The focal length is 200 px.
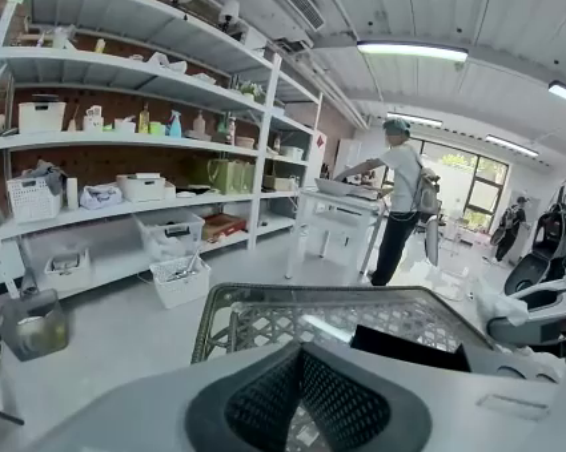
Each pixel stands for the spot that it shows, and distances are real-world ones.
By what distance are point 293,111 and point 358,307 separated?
10.941ft

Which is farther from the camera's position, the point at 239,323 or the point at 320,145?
the point at 320,145

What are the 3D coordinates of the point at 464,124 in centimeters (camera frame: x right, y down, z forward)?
(374.9, -226.6, 311.9)

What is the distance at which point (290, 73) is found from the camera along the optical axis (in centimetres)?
274.9

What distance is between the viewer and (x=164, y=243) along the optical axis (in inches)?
50.14

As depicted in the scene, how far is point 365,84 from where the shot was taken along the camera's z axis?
3.362 metres

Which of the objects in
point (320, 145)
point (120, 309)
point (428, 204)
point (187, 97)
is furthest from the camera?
point (320, 145)

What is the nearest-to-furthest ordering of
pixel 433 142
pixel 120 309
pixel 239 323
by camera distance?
1. pixel 239 323
2. pixel 120 309
3. pixel 433 142

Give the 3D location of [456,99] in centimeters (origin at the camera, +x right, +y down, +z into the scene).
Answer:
(298.8, -234.8, 255.8)

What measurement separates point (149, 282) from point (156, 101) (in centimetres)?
151.2

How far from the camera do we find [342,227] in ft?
4.679

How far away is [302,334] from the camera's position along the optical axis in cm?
33.9

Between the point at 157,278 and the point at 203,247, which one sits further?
the point at 203,247

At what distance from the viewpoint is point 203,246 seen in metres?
1.631

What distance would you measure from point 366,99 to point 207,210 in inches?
150.35

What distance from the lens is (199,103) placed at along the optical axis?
1.696 m

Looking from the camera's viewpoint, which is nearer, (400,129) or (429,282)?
(400,129)

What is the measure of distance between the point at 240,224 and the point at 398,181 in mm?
1563

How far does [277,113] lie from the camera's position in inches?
75.64

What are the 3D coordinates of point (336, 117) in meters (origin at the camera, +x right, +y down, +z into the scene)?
(1.223, -2.590, 4.409)

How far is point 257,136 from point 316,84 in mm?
1689

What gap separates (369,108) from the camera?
435.7cm

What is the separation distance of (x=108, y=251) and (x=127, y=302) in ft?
1.573
